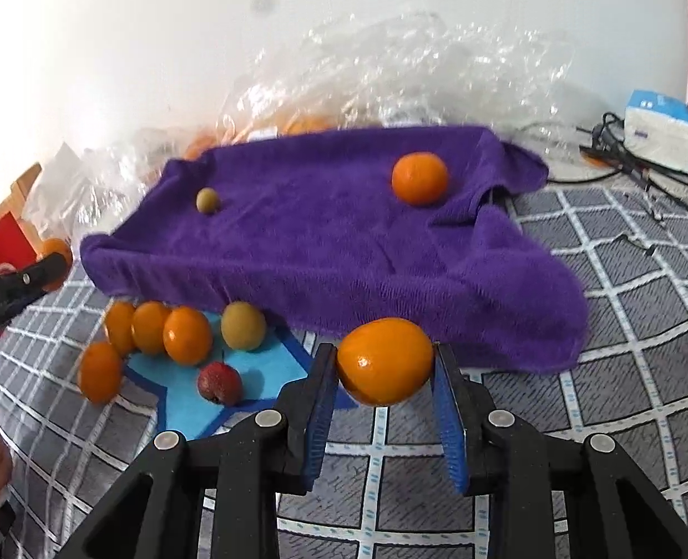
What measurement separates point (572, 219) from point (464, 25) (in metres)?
0.310

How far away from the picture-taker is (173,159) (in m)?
0.345

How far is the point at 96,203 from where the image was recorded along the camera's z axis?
376 millimetres

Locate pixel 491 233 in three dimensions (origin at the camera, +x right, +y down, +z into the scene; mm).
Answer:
(73, -23, 159)

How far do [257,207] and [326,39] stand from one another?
256 mm

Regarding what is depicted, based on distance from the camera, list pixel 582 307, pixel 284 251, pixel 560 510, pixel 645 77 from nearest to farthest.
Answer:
pixel 560 510
pixel 582 307
pixel 284 251
pixel 645 77

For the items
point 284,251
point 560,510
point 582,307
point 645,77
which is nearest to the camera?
point 560,510

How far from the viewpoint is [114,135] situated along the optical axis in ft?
1.838

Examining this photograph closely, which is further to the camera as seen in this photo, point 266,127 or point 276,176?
point 266,127

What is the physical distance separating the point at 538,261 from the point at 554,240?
78 mm

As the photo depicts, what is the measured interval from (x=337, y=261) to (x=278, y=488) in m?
0.160

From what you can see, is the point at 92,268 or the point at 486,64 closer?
the point at 92,268

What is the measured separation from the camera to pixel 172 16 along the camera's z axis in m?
0.381

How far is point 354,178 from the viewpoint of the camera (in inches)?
11.87

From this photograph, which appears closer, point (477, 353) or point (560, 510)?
point (560, 510)

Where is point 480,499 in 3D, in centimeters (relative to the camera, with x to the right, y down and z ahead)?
(4.9, 8.4, 10.2)

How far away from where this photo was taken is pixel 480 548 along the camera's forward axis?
88 millimetres

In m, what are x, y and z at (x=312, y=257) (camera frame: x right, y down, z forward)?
(-0.021, -0.014, 0.227)

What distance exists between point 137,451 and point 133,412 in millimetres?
28

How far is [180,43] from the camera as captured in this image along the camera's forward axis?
16.23 inches

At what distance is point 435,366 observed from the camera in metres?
0.107

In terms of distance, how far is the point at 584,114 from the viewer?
344 millimetres

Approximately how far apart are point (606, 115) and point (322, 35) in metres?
0.384
